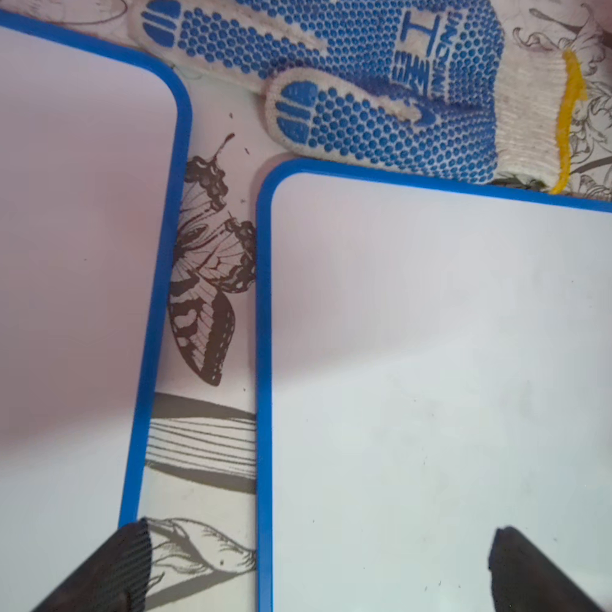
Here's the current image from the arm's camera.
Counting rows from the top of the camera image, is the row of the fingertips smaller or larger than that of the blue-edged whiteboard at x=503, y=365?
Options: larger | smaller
larger
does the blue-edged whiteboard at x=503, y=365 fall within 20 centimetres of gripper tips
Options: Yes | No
Yes
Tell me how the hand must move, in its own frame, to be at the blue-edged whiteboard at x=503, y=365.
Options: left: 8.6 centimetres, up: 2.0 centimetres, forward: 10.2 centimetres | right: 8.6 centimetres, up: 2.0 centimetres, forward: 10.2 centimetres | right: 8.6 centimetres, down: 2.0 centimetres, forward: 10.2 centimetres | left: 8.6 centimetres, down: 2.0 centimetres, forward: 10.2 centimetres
right: 8.6 centimetres, down: 2.0 centimetres, forward: 10.2 centimetres
